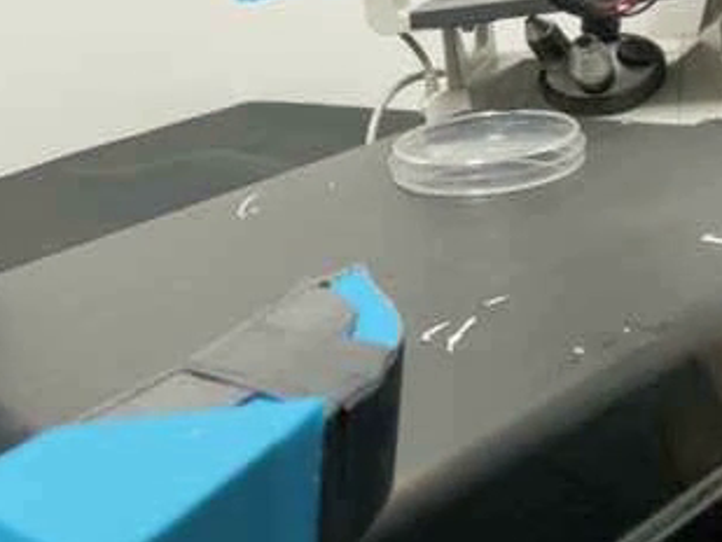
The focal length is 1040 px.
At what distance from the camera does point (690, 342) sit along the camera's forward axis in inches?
12.57

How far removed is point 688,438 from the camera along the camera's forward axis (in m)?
0.315

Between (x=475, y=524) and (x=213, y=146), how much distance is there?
3.297 ft

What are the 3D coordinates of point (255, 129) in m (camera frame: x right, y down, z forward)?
(-0.127, -0.173, 1.264)

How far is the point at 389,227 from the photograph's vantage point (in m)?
0.430

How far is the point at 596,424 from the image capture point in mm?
288

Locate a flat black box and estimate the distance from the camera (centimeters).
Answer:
(632, 300), 33.8 centimeters

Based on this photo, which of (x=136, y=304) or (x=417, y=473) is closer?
(x=417, y=473)

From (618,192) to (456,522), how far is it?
0.716ft

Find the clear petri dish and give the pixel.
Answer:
[484, 153]

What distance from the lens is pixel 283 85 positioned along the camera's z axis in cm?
137.6

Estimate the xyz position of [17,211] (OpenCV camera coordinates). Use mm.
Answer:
(-367, -62, 1080)

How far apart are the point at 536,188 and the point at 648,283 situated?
117 millimetres

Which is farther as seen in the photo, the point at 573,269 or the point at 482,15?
the point at 482,15

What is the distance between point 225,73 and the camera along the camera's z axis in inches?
56.56

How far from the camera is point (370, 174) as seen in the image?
51.0cm

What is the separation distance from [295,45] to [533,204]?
3.135ft

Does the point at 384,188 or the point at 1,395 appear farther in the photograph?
the point at 384,188

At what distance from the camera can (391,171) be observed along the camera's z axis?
0.511 metres
